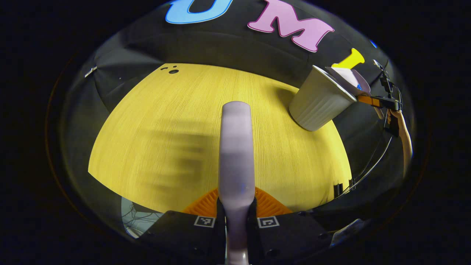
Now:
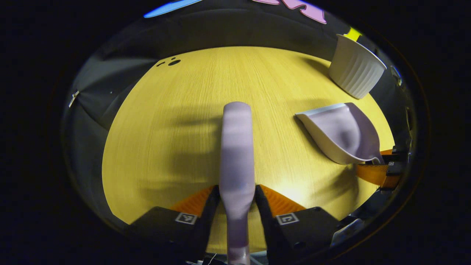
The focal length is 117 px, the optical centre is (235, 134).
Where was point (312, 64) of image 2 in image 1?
[279, 94]
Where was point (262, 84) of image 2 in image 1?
[219, 105]
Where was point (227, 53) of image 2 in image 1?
[213, 74]
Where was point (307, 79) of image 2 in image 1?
[261, 106]
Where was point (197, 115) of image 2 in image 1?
[170, 117]
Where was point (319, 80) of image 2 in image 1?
[275, 108]
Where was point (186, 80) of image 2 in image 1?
[174, 91]
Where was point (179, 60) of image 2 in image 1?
[177, 70]
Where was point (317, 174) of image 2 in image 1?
hidden
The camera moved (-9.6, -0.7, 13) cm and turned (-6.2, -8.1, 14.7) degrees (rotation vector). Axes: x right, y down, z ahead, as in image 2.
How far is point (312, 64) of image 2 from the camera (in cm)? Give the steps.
Same point in image 1: (279, 94)
Lens distortion: too large to triangulate
Estimated depth ≈ 31.7 cm
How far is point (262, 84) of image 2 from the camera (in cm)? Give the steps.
Same point in image 1: (219, 105)
Lens distortion: too large to triangulate
Estimated depth ≈ 24.7 cm
